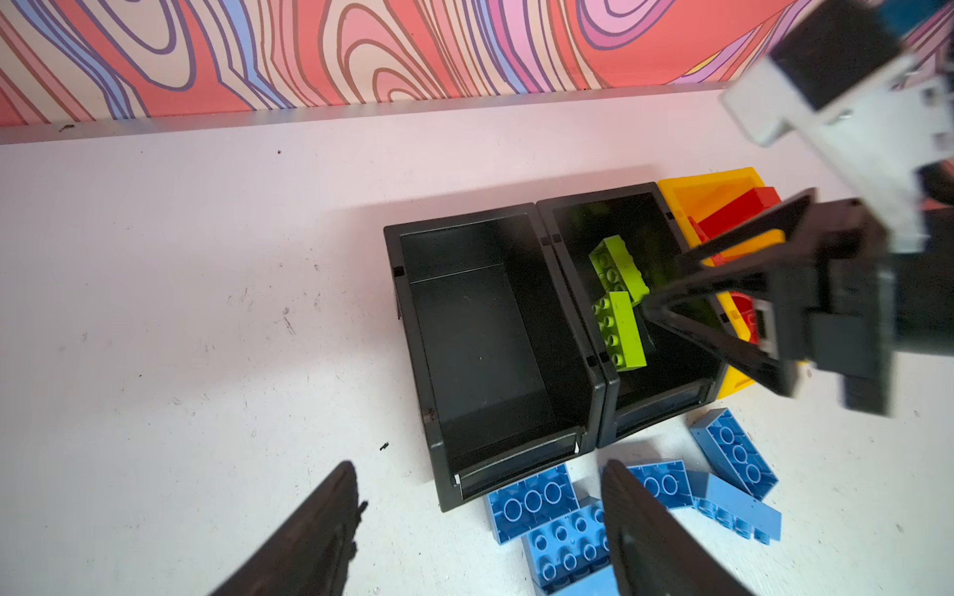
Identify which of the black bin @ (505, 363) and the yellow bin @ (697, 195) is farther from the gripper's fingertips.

yellow bin

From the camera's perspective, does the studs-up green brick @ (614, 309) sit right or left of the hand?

right

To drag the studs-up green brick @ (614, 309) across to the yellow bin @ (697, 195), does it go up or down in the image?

up

